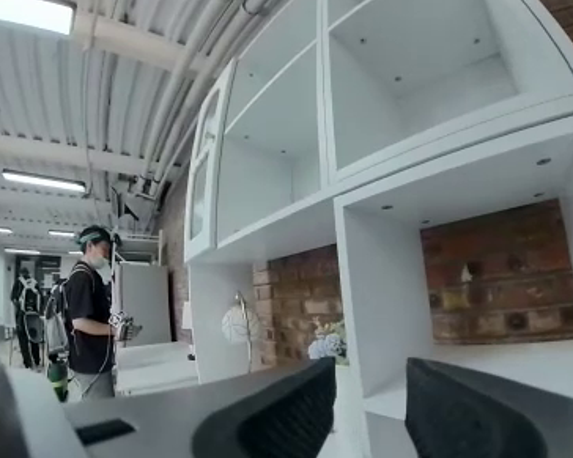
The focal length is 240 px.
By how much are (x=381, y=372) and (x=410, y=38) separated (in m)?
0.565

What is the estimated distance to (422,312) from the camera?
13.68 inches

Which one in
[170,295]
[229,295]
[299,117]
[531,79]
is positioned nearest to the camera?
[531,79]

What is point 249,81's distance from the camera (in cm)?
79.5

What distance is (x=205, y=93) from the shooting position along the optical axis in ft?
5.891

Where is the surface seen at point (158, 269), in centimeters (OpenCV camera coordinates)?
(-146.2, 43.3, 271.7)

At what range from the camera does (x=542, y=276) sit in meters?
0.253

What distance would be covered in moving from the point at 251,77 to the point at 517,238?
93.0cm

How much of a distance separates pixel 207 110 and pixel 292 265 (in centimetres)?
67.8

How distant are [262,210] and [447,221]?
0.512 meters

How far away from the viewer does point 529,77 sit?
17.2 centimetres

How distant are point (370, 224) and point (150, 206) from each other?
13.802 feet

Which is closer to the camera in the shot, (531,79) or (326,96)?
(531,79)

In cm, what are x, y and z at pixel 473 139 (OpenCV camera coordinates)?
(15.5, -8.4, 15.7)

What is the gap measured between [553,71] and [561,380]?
1.044 feet

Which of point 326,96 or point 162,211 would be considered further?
point 162,211

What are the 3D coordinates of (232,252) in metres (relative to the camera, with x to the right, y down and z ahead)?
(-0.152, 0.064, 0.690)

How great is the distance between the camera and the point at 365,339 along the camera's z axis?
0.822 ft

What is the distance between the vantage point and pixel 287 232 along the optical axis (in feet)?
1.565

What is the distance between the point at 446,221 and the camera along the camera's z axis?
35.0 cm

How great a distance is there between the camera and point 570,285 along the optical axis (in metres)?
0.207

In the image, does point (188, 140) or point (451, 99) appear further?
point (188, 140)

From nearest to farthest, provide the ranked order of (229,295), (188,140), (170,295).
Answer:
1. (229,295)
2. (188,140)
3. (170,295)
